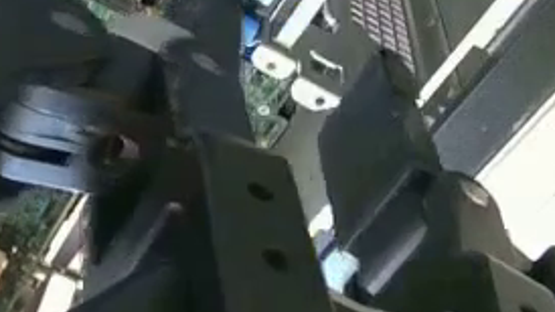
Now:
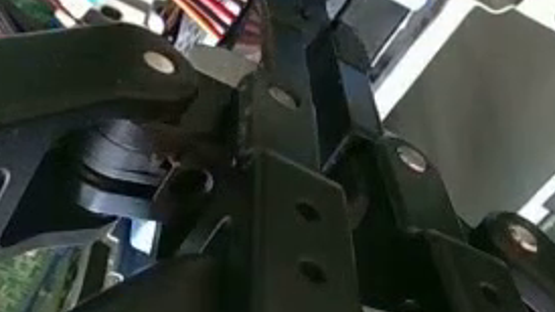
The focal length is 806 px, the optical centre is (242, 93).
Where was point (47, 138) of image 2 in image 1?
on the gripper
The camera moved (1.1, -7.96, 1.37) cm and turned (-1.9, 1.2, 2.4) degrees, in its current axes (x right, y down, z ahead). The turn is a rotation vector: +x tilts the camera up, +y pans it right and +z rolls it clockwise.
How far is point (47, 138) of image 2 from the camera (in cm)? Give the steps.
Same point in image 1: it moves with the camera, so can't triangulate
Depth: about 9.8 cm
